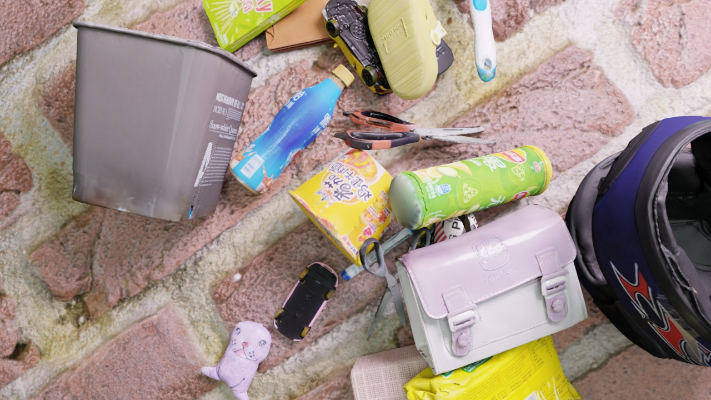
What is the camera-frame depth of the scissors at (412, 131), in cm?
70.4
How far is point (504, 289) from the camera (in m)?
0.56
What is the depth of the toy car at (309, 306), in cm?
72.9
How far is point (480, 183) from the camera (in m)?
0.62
